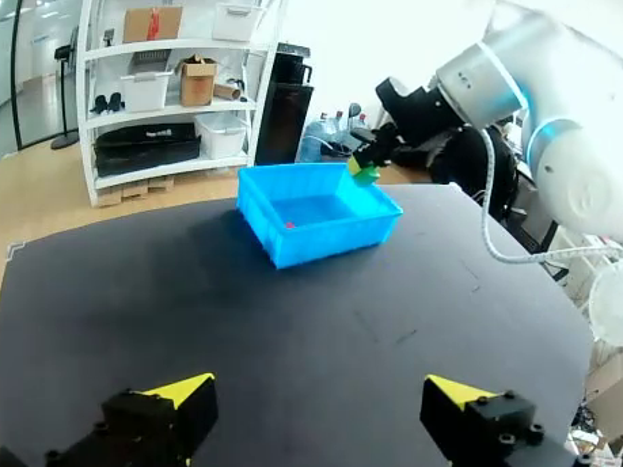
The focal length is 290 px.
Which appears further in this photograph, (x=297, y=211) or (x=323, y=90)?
(x=323, y=90)

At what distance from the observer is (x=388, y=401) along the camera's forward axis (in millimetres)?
268

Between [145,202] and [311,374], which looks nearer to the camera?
[311,374]

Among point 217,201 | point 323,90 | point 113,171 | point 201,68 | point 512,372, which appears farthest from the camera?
point 323,90

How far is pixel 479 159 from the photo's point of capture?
67.50 inches

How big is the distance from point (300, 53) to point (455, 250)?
1.977 metres

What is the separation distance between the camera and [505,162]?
1.615 meters

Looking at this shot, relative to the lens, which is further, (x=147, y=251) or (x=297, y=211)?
(x=297, y=211)

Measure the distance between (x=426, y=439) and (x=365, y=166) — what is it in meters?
0.358

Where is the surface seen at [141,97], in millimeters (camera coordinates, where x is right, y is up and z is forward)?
(-907, 776, 1226)

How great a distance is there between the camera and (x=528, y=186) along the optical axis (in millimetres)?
1585

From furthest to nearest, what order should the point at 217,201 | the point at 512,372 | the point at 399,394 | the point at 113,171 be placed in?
1. the point at 113,171
2. the point at 217,201
3. the point at 512,372
4. the point at 399,394

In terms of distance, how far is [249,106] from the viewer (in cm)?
166.5

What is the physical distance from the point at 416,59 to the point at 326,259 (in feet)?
9.824

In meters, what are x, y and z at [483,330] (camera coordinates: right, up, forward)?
(0.283, -0.150, 0.386)

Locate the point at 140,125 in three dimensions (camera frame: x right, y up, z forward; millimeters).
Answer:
(-1151, 777, 1601)

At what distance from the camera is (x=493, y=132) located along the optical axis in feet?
5.445

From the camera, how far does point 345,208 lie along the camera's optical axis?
0.553m

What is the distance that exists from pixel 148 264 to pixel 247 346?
0.182m

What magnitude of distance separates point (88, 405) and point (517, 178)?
225.5 centimetres

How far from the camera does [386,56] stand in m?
2.316

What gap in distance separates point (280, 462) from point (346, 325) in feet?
0.609

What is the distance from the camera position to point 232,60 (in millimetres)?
1759
